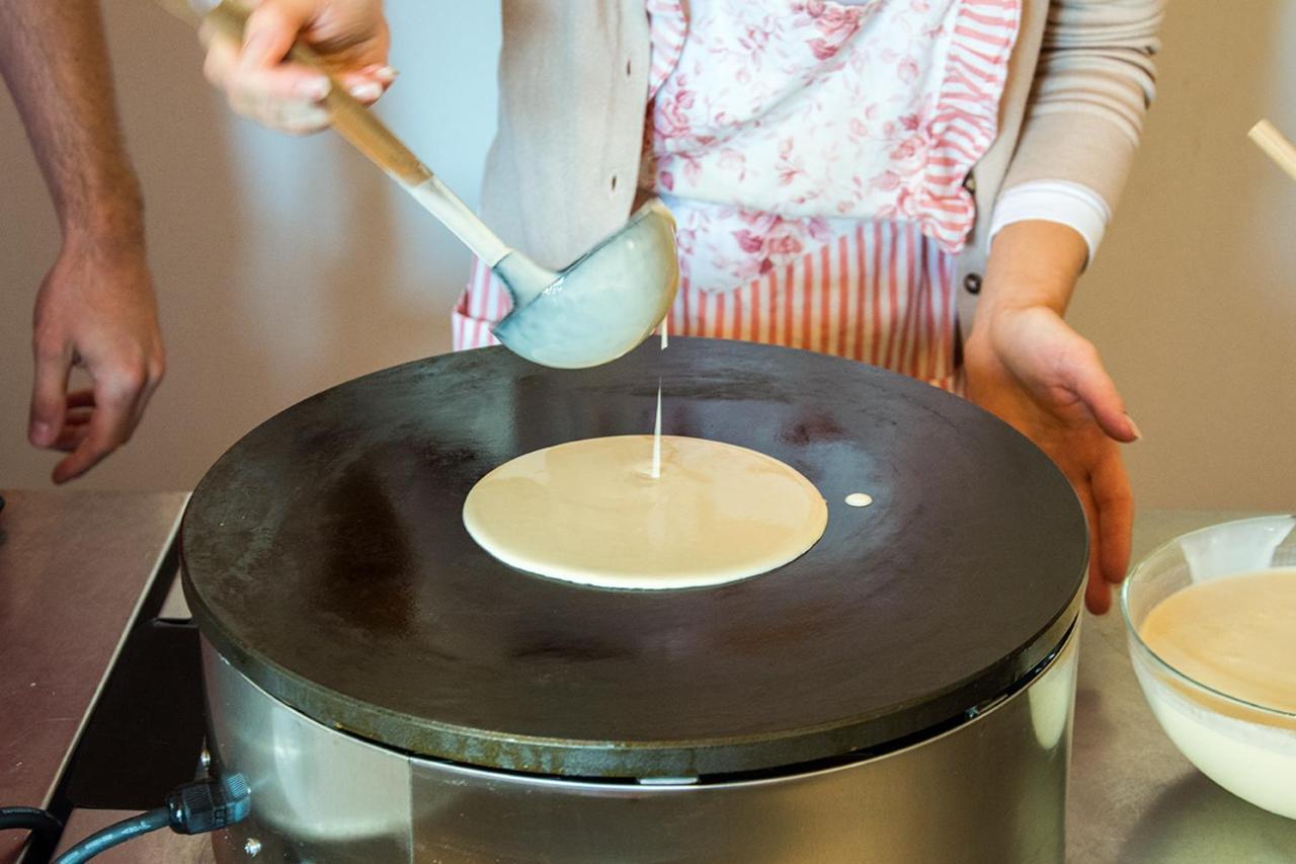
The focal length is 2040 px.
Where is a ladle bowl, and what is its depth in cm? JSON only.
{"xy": [593, 295], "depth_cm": 95.7}
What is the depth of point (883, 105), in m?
1.323
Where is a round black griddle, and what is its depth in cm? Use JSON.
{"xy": [635, 663], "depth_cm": 81.6}
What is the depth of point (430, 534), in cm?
91.1
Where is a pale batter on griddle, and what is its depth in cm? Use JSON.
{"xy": [646, 513], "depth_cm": 94.1}
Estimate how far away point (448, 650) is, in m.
0.821
